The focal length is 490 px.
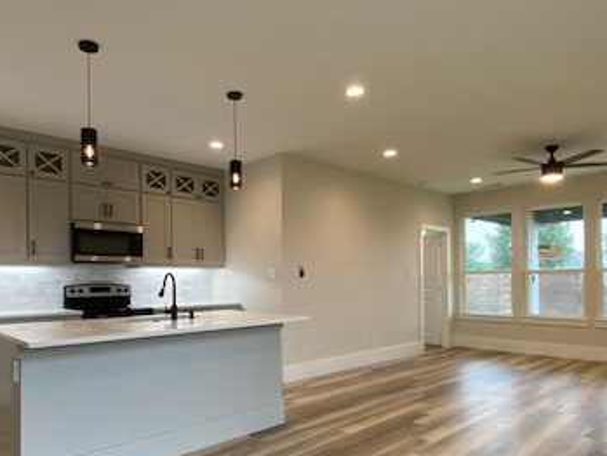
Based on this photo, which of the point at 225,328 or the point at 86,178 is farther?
the point at 86,178

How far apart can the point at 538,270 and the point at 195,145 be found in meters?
5.85

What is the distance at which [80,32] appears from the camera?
3061 millimetres

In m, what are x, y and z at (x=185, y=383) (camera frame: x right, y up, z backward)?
(-0.87, -1.14, -3.37)

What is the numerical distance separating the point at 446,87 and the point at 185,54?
209cm

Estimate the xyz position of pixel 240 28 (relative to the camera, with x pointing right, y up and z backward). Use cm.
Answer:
(-40, 121, -311)

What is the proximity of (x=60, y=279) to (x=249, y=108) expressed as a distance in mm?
2925

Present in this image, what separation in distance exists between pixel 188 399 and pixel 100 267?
9.35 ft

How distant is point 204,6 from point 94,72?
1262 mm

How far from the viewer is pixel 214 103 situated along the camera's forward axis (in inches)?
170

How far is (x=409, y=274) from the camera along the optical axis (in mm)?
7832

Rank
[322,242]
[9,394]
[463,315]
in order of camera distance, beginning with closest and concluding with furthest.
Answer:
[9,394] → [322,242] → [463,315]

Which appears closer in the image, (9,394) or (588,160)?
(9,394)

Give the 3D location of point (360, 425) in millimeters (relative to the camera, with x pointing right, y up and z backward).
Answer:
(477, -1690, -4013)

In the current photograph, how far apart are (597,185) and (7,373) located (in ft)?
26.0

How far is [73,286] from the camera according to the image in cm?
529

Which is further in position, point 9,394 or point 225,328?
point 225,328

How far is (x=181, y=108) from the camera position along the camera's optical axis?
442 cm

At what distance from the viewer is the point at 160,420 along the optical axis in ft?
10.5

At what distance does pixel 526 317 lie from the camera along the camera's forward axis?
8041mm

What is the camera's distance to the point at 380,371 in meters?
6.32

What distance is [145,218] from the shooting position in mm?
5796

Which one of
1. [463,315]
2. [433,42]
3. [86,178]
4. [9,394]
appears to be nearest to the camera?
[9,394]
